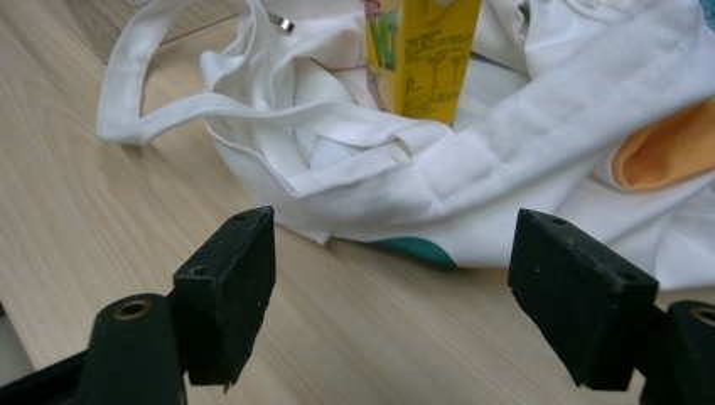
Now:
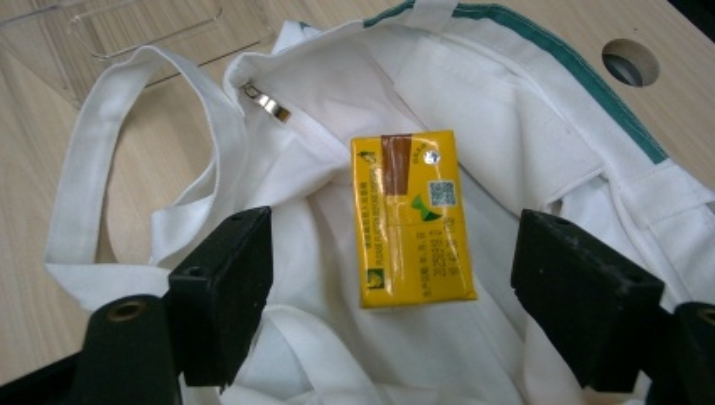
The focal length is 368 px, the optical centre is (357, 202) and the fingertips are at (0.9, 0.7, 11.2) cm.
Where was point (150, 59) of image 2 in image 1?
[171, 6]
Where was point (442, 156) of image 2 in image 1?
out of view
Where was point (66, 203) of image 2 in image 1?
[108, 113]
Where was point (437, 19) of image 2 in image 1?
out of view
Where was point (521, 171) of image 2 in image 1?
[504, 32]
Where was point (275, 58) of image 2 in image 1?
out of view
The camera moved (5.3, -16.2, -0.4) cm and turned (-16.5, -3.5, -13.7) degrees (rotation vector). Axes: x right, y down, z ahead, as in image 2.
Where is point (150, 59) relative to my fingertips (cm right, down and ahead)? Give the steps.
In image 1: (171, 6)
Lens distortion: small
With the camera's turn undone = (171, 6) rotated by (16.5, 3.5, 13.7) degrees = (232, -200)
Parallax in y = -200 - 59 = -259 px
Pixels from centre = -200 - 202 = -402 px
Depth = (focal length * move down - pixels from centre * move ahead) / parallax = (368 * (-16.2) - (-402) * (-0.4)) / (-259) = (-5961.6 - 160.8) / (-259) = -6122.4 / (-259) = 23.6 cm
Right of the camera = (x - centre x) * depth / focal length = (150 - 357) * 23.6 / 368 = -13.3 cm
Down from the camera = (y - centre y) * depth / focal length = (59 - 202) * 23.6 / 368 = -9.2 cm
From the fingertips = (right, down, depth) - fingertips = (-13.3, -9.2, 23.6) - (0.9, 0.7, 11.2) = (-14.2, -9.9, 12.4) cm
Is that point where the fingertips would close? no
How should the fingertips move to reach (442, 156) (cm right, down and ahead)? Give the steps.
In image 1: out of view, so can't triangulate
Depth ≈ 13.7 cm
Right of the camera = (x - centre x) * depth / focal length = (442 - 357) * 13.7 / 368 = 3.2 cm
Down from the camera = (y - centre y) * depth / focal length = (156 - 202) * 13.7 / 368 = -1.7 cm
From the fingertips = (right, down, depth) - fingertips = (3.2, -1.7, 13.7) - (0.9, 0.7, 11.2) = (2.3, -2.4, 2.5) cm
Is that point where the fingertips would close? no
